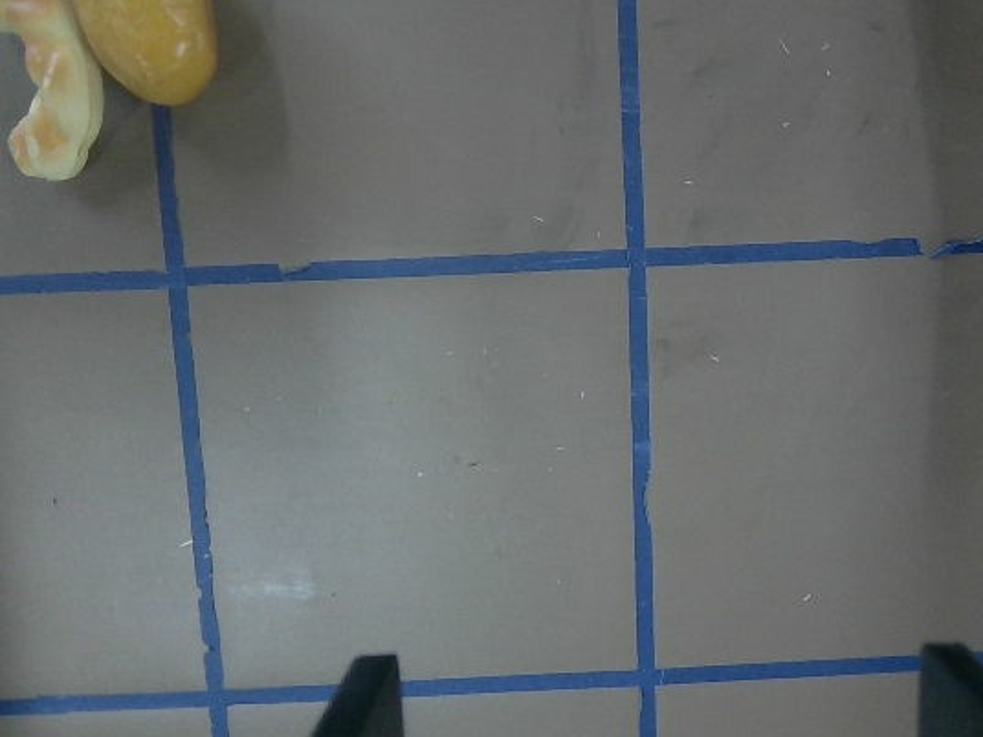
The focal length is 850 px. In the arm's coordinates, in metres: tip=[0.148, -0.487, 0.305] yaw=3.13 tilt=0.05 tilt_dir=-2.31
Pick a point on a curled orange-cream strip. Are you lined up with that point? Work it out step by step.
Curled orange-cream strip: pixel (50, 140)
Where the gripper would land: (599, 431)
Gap right in the picture ≈ -0.258 m
Gap up in the picture ≈ 0.152 m
Picture right, in the arm's axes = (cos(yaw), sin(yaw)) = (cos(3.13), sin(3.13)) = (-1.000, 0.012)
Picture up, in the arm's axes = (-sin(yaw), cos(yaw)) = (-0.012, -1.000)
Move = gap right × picture right + gap up × picture up = -0.258 × (-1.000, 0.012) + 0.152 × (-0.012, -1.000) = (0.256, -0.155) m
Goal = tip + move = (0.148, -0.487) + (0.256, -0.155) = (0.404, -0.642) m
Length of the move = √(0.256² + (-0.155)²) = 0.299 m
Lined up (within 0.02 m)? 0.299 ≥ 0.02, so no
